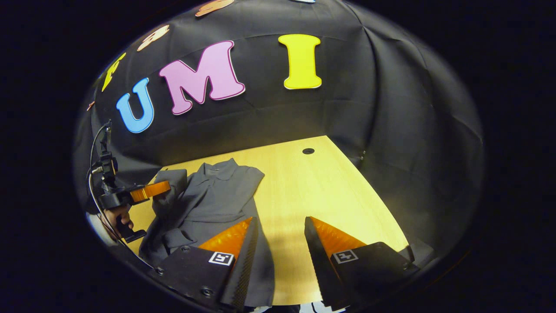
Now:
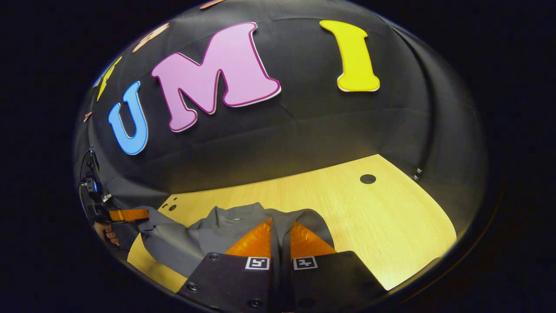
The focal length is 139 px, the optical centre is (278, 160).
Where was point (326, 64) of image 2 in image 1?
[278, 69]
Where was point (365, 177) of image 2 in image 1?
[307, 150]
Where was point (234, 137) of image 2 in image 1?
[215, 119]
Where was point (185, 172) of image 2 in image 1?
[178, 145]
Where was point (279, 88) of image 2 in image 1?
[243, 89]
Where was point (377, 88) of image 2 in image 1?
[318, 85]
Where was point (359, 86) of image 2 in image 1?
[302, 85]
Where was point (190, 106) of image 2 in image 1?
[187, 98]
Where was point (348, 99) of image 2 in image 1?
[295, 93]
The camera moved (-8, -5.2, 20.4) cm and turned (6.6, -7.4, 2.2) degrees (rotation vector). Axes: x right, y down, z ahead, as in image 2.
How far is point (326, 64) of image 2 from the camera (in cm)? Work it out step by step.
Match in image 1: (278, 69)
Lens distortion: too large to triangulate
Estimated depth: about 26.3 cm
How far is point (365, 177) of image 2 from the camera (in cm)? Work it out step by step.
Match in image 1: (307, 150)
Lens distortion: too large to triangulate
Estimated depth: about 39.1 cm
